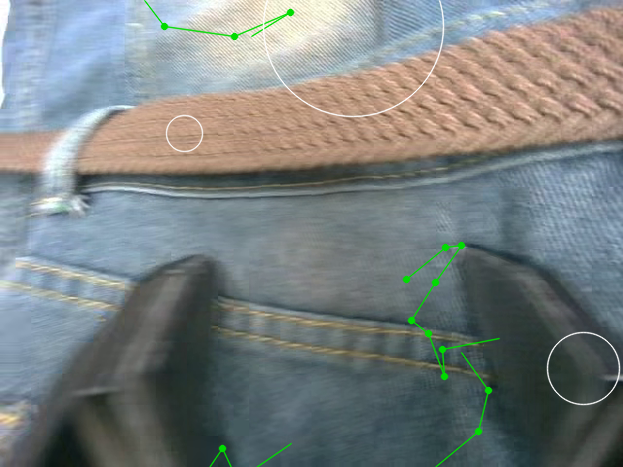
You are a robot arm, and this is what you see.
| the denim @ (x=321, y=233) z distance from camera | 10.3 cm |
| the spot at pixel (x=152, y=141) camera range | 11.5 cm |
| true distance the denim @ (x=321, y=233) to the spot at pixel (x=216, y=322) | 3.5 cm |
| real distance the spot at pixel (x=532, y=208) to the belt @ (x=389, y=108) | 4.2 cm |
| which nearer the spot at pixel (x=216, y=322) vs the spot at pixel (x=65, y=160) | the spot at pixel (x=216, y=322) |
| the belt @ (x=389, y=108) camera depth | 9.7 cm |
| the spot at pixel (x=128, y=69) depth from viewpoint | 15.5 cm |
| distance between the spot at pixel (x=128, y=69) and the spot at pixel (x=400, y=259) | 13.5 cm |
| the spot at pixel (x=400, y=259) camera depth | 9.7 cm |
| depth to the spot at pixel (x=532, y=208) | 8.7 cm |
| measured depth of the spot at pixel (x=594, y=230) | 8.1 cm |
